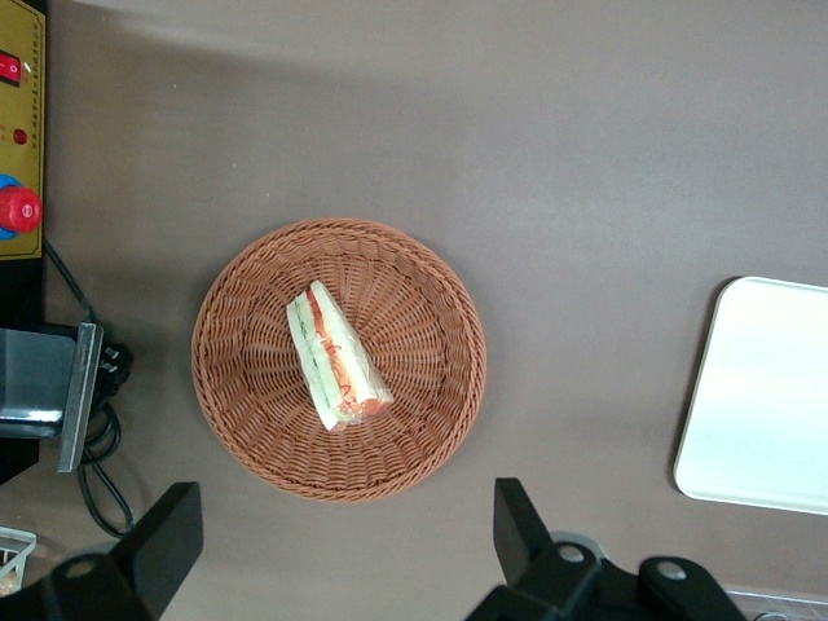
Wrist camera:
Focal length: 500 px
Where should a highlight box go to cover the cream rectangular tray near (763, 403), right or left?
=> right
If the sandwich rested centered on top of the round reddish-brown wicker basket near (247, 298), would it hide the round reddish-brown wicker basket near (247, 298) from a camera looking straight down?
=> no
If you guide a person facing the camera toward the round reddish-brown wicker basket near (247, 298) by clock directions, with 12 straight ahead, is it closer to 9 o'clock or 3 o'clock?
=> 3 o'clock
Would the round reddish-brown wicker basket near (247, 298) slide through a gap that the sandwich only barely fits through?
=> no
